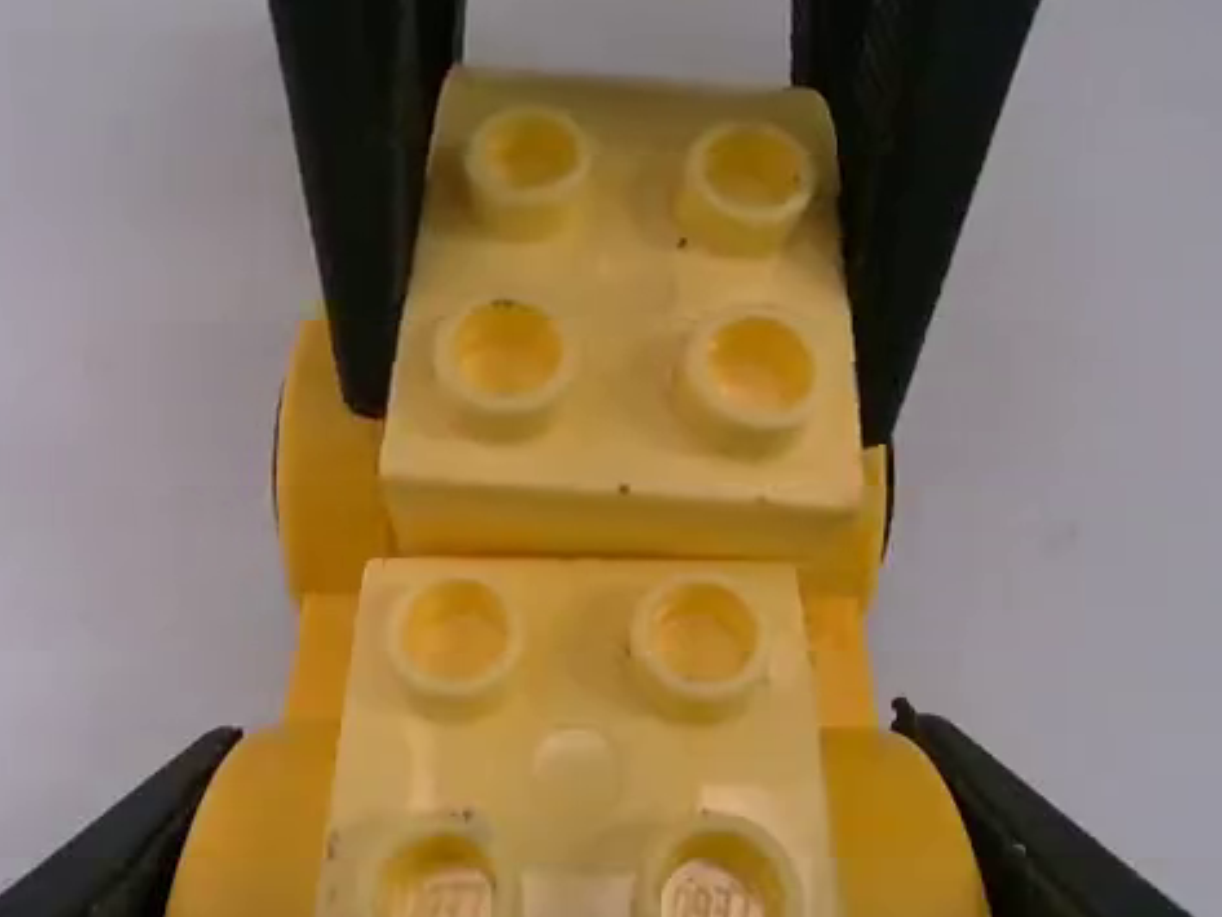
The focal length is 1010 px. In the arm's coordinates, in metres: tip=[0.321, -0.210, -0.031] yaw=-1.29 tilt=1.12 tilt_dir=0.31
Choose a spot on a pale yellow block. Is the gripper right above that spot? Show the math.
Pale yellow block: pixel (579, 755)
Where the gripper would land: (575, 778)
Offset right in the picture ≈ 0.002 m
Offset up in the picture ≈ -0.010 m (measured parallel to the ground, though from here the point appears above the landing spot)
Picture right, in the arm's axes = (cos(yaw), sin(yaw)) = (cos(-1.29), sin(-1.29)) = (0.277, -0.961)
Picture up, in the arm's axes = (-sin(yaw), cos(yaw)) = (0.961, 0.277)
Move = offset right × picture right + offset up × picture up = 0.002 × (0.277, -0.961) + (-0.010) × (0.961, 0.277) = (-0.009, -0.005) m
Goal = tip + move = (0.321, -0.210) + (-0.009, -0.005) = (0.312, -0.215) m
Distance to move = √((-0.009)² + (-0.005)²) = 0.010 m
Lined up (within 0.02 m)? 0.010 < 0.02, so yes
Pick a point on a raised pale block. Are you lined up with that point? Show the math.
Raised pale block: pixel (621, 300)
Where the gripper would land: (575, 778)
Offset right in the picture ≈ 0.007 m
Offset up in the picture ≈ 0.019 m
Picture right, in the arm's axes = (cos(yaw), sin(yaw)) = (cos(-1.29), sin(-1.29)) = (0.277, -0.961)
Picture up, in the arm's axes = (-sin(yaw), cos(yaw)) = (0.961, 0.277)
Move = offset right × picture right + offset up × picture up = 0.007 × (0.277, -0.961) + 0.019 × (0.961, 0.277) = (0.020, -0.001) m
Goal = tip + move = (0.321, -0.210) + (0.020, -0.001) = (0.341, -0.211) m
Distance to move = √(0.020² + (-0.001)²) = 0.02002 m
Lined up (within 0.02 m)? 0.02002 ≥ 0.02, so no
